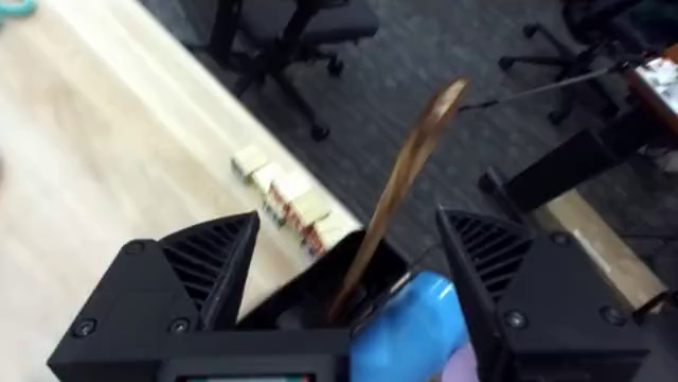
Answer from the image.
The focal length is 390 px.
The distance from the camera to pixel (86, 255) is 365 millimetres.
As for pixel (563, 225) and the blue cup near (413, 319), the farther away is pixel (563, 225).
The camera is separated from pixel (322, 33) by 1096 millimetres.
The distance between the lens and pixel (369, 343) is 336 millimetres.
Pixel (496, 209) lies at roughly 1648 millimetres from the camera.
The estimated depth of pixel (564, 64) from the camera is 2055 millimetres.
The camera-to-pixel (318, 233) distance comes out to 377 millimetres.
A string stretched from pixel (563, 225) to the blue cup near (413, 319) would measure 1479 millimetres.
